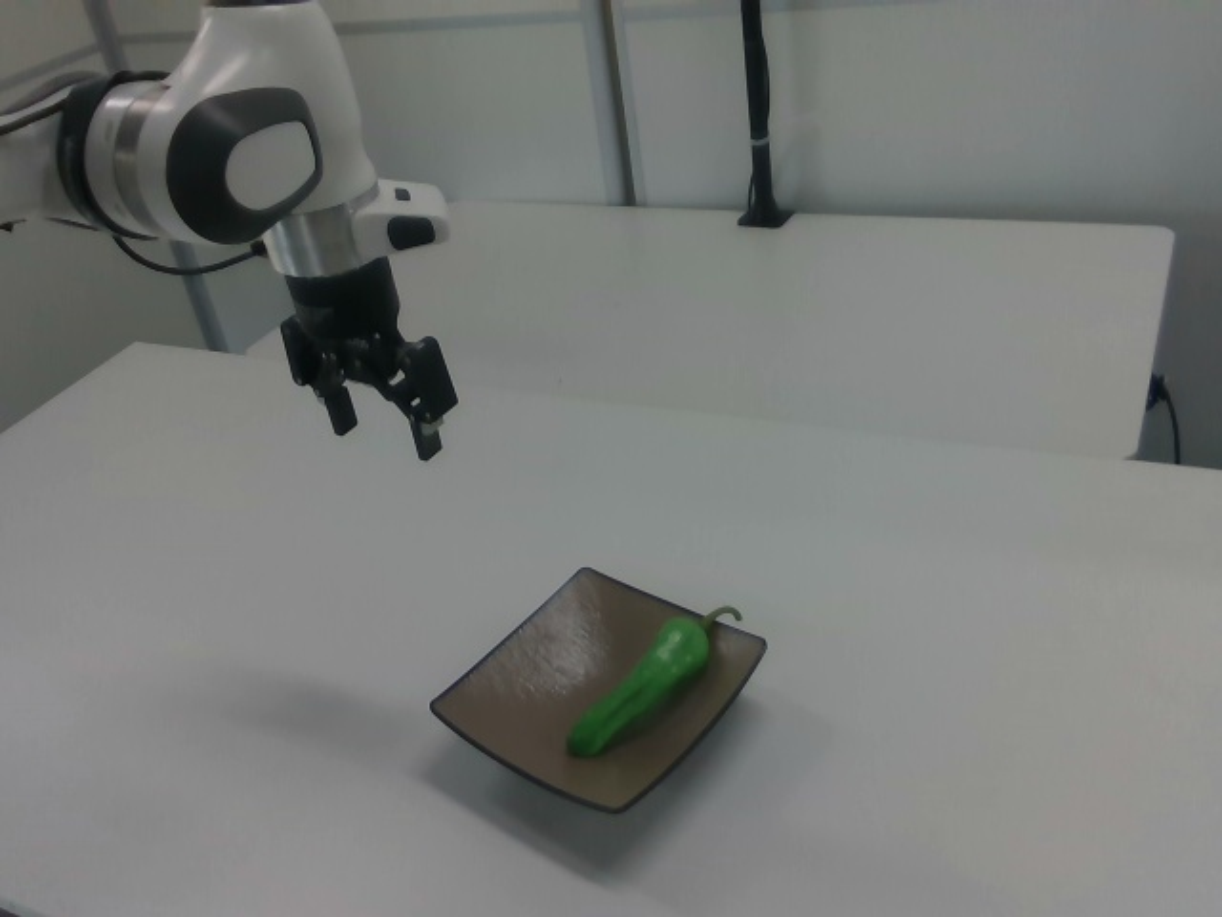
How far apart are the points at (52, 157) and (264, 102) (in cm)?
13.8
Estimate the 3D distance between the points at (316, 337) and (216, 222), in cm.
16.2
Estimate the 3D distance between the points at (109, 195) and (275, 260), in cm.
13.0
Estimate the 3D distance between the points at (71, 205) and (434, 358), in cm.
26.0
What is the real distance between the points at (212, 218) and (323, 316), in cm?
14.8
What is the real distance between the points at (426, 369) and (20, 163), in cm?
29.3
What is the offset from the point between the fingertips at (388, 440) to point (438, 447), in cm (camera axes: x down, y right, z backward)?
0.6, 4.5, 3.2
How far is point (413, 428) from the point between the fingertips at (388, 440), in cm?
5.6
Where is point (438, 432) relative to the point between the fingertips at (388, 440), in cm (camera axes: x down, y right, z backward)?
-0.5, 4.6, 3.7
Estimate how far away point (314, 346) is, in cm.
92.9
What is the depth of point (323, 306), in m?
0.828
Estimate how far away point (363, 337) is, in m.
0.860
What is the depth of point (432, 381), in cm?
86.0
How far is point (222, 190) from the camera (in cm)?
68.5
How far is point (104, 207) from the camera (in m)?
0.718
